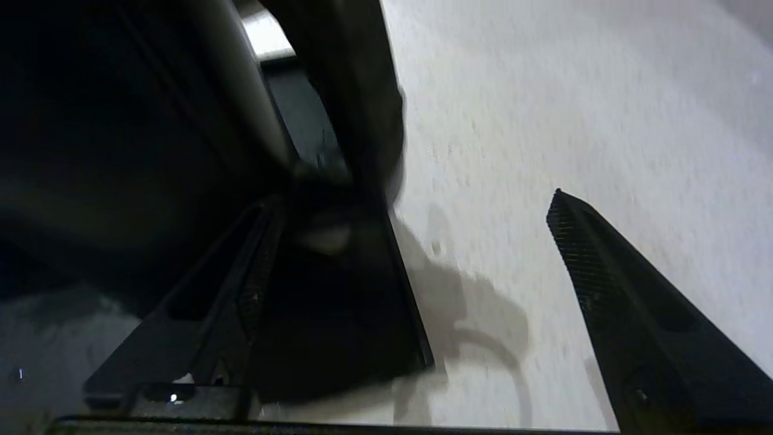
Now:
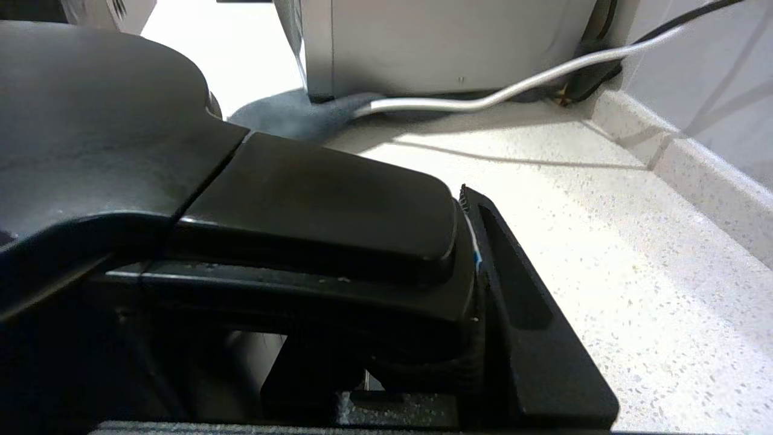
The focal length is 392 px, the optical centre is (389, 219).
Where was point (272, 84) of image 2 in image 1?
out of view
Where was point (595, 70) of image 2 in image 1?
out of view
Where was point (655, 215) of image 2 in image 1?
[676, 20]
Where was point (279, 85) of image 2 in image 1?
out of view
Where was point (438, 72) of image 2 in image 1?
out of view
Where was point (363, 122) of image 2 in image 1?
out of view
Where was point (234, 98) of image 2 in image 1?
out of view
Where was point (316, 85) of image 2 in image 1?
out of view
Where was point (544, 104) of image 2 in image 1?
out of view
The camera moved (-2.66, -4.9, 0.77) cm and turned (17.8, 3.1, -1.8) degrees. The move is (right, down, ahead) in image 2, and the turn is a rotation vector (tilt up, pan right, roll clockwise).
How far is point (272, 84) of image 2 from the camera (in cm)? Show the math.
Same point in image 1: out of view, so can't triangulate
Depth ≈ 50.5 cm
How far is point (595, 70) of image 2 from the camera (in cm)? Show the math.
Same point in image 1: out of view, so can't triangulate
Depth ≈ 48.7 cm
